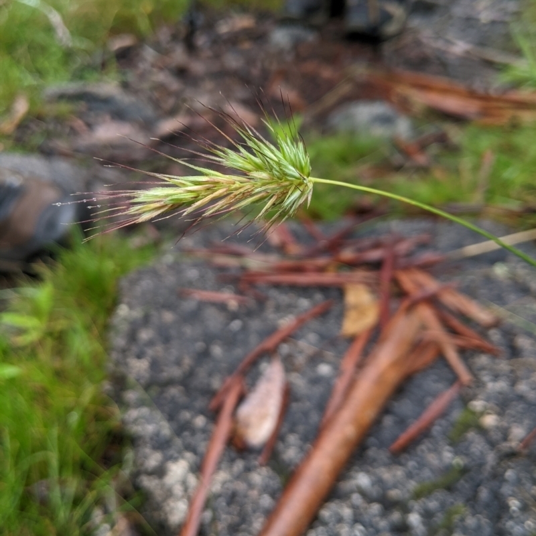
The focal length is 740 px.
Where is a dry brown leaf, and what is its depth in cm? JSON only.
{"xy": [261, 407], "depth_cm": 54.3}
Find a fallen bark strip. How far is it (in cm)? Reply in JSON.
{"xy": [311, 278], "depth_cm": 63.5}
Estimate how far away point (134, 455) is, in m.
0.540
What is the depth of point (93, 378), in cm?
59.5
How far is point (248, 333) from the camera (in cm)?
60.4
